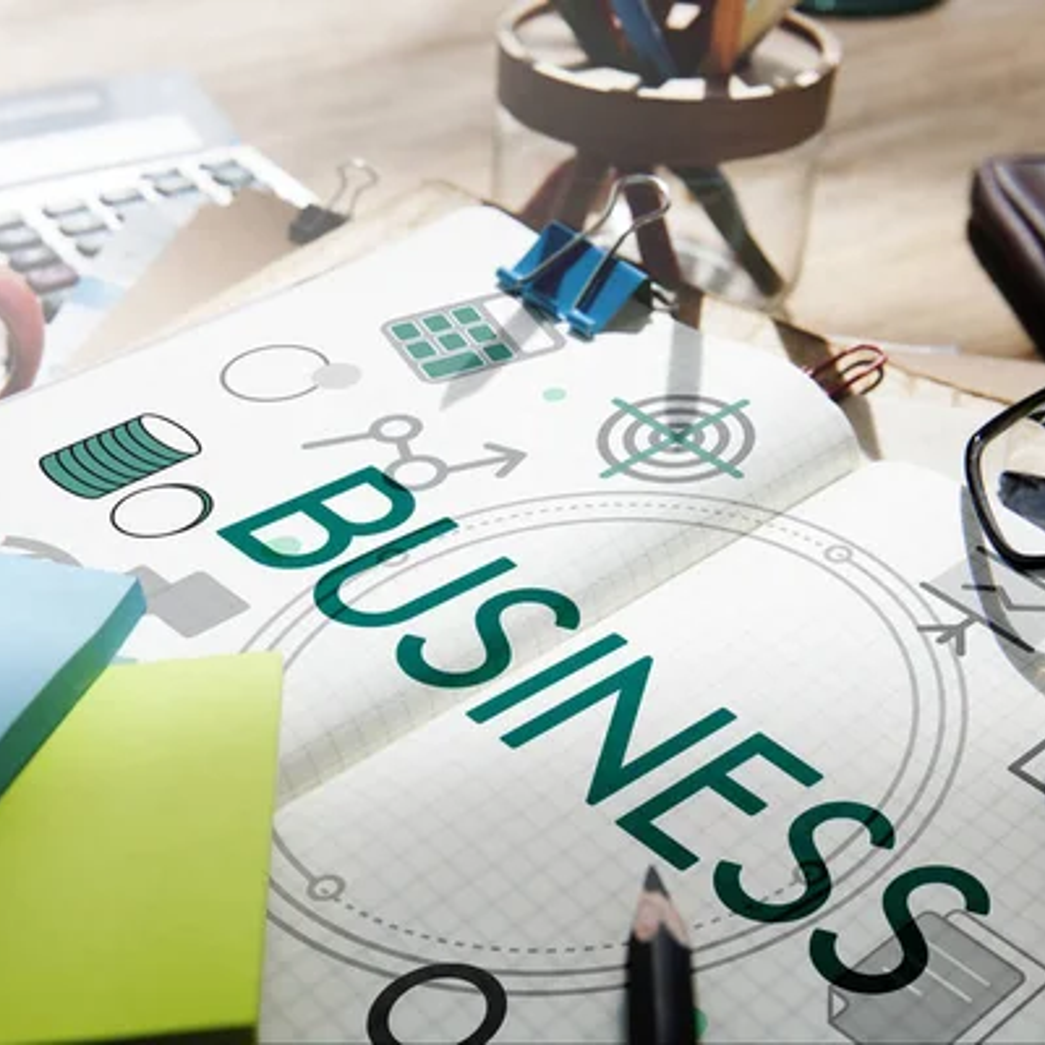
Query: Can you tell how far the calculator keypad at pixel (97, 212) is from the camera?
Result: 729 millimeters
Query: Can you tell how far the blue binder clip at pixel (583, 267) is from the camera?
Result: 648 millimeters
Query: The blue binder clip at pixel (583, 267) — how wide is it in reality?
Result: 28 millimeters
